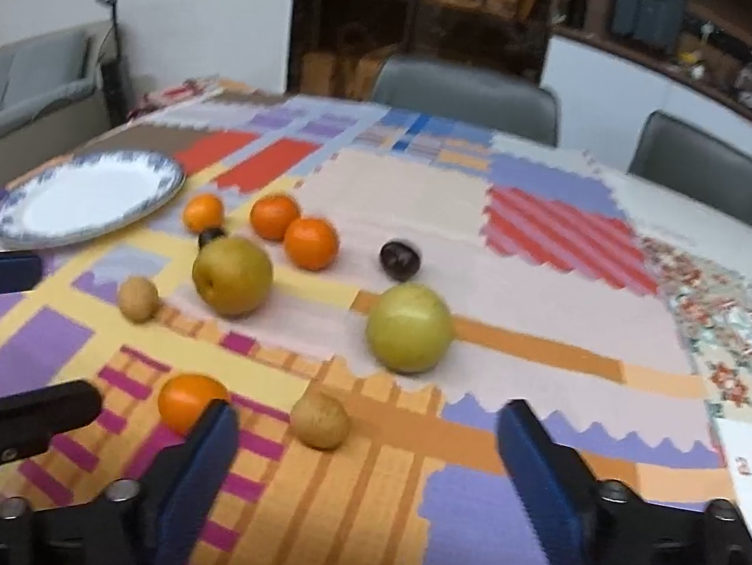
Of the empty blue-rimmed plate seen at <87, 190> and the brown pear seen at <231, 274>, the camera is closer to the brown pear.
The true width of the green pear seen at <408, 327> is 47 millimeters.
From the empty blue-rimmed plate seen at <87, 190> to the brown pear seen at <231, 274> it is 276 millimeters.
